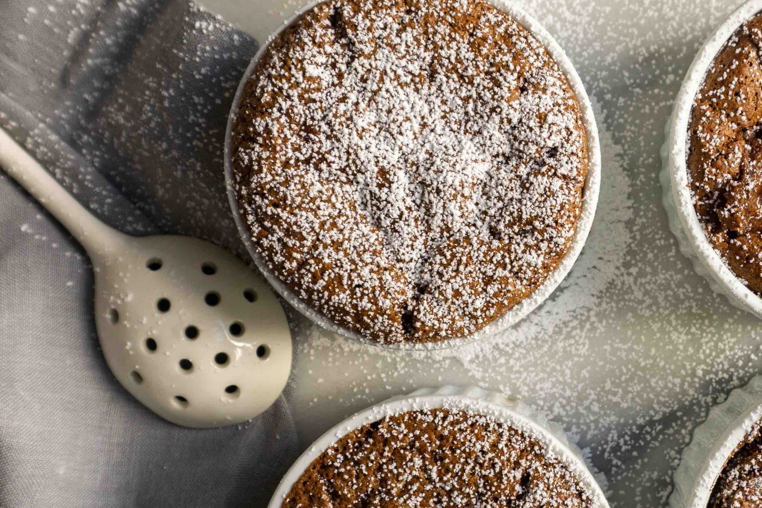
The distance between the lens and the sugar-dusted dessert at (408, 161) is two hundred ninety-three millimetres.
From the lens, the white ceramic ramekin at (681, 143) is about two hundred ninety-four millimetres away.
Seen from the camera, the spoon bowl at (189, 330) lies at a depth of three hundred nine millimetres.
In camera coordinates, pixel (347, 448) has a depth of three hundred two millimetres.
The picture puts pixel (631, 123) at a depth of three hundred twenty-nine millimetres.
